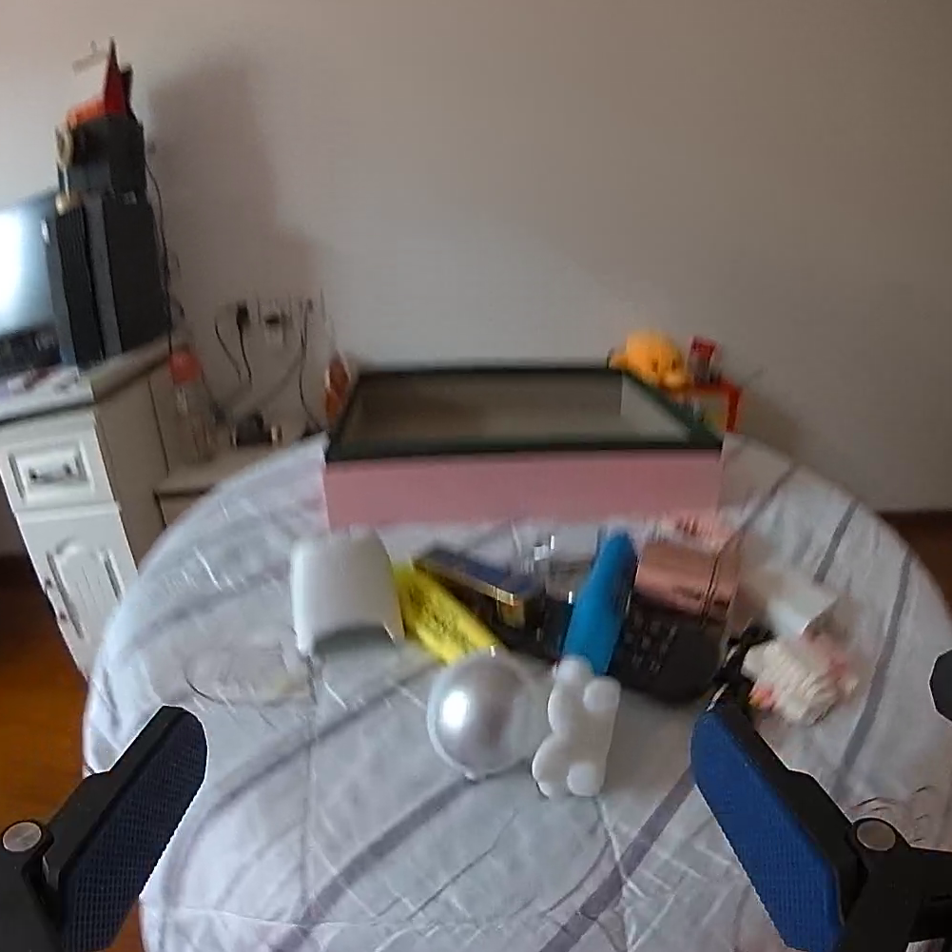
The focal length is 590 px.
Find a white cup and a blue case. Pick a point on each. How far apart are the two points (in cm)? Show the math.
White cup: at (343, 601), depth ≈ 27.2 cm
Blue case: at (601, 604), depth ≈ 24.8 cm
Offset across the image ≈ 11.5 cm
Depth offset = 27.2 - 24.8 = 2.4 cm
Distance = sqrt(offset across the image^2 + depth offset^2) = sqrt(11.5^2 + 2.4^2) = 11.7 cm
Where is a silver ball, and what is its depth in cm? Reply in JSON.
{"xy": [485, 714], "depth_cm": 20.1}
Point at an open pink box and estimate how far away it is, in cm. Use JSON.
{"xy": [518, 485], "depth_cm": 38.4}
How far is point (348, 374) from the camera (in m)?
1.438
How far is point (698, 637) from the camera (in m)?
0.256
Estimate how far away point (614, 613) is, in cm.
25.1
